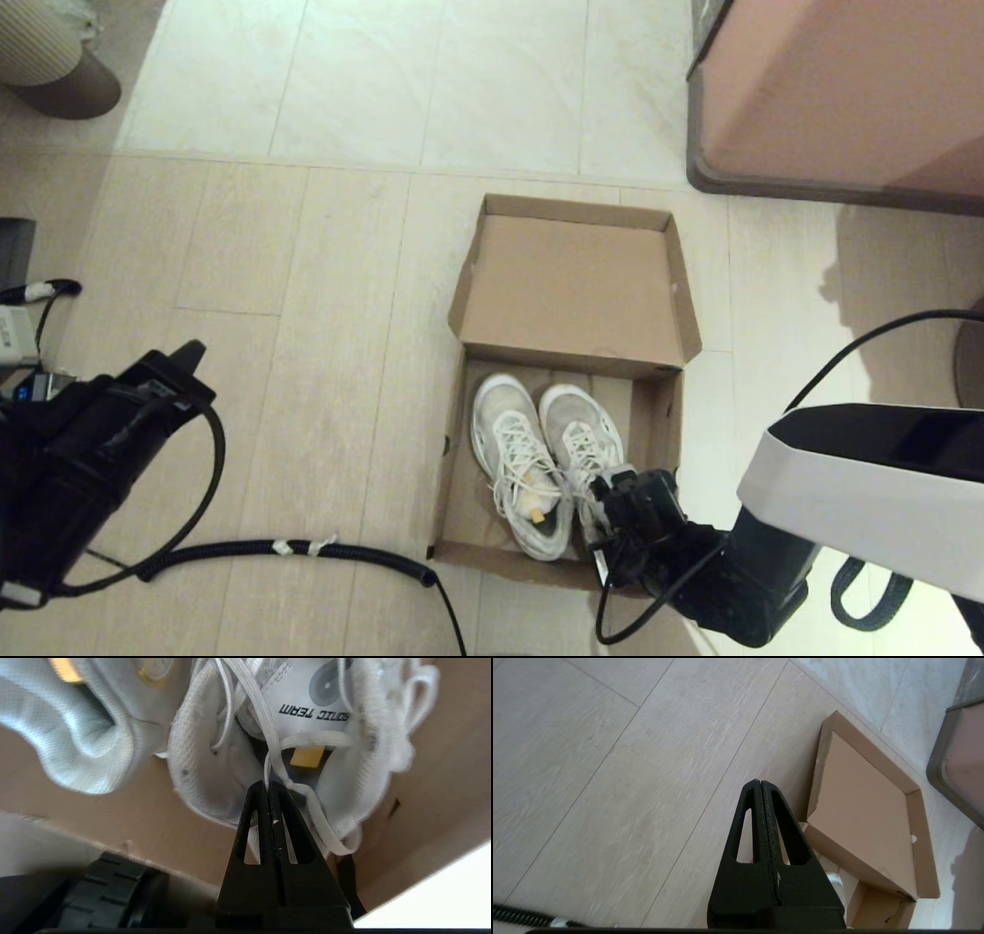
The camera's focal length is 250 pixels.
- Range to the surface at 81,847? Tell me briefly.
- The range from the camera to the surface at 81,847 is 14.3 in.
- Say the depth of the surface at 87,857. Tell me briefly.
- Measured from the camera, the surface at 87,857 is 14.5 in away.
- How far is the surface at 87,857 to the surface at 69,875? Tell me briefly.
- A string stretched from the surface at 87,857 to the surface at 69,875 would measure 2.4 in.
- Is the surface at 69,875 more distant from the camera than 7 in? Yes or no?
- Yes
